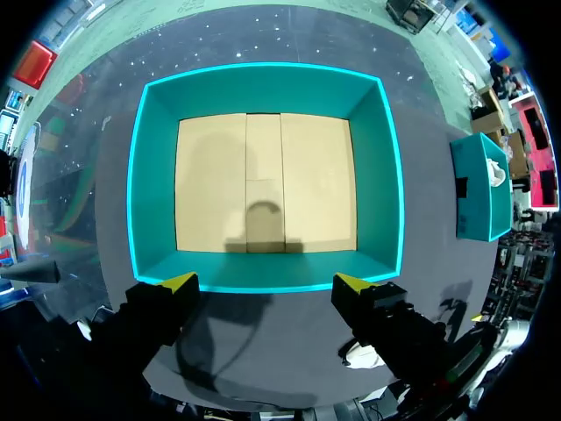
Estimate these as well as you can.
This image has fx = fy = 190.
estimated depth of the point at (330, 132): 33.7 cm.
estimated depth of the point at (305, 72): 21.1 cm.
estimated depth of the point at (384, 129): 22.1 cm.
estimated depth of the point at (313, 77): 22.1 cm.
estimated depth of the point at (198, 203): 33.1 cm.
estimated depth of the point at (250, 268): 26.0 cm.
